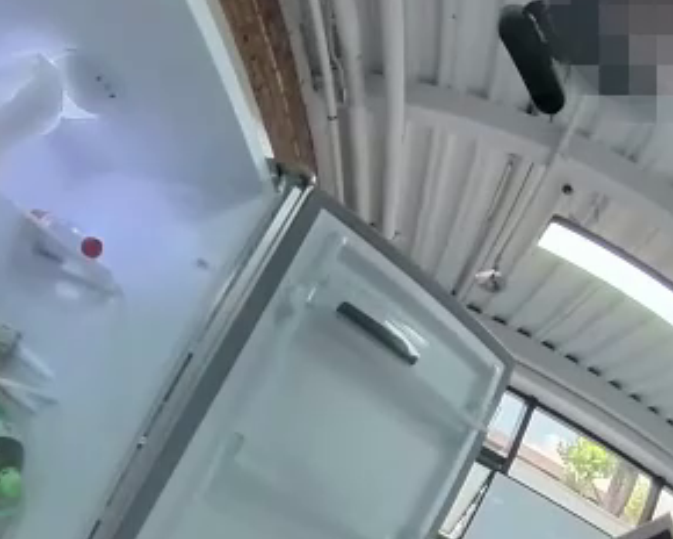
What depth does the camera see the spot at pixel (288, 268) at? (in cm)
It's 48.1 centimeters away.

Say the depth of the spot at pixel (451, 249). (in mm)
2729 millimeters or so.

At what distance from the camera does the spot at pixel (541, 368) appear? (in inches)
The camera is 112.7 inches from the spot at pixel (541, 368).

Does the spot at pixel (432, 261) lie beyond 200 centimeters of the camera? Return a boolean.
True

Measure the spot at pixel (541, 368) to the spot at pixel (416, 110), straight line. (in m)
Just about 2.283 meters.

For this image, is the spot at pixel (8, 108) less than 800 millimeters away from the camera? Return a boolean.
True

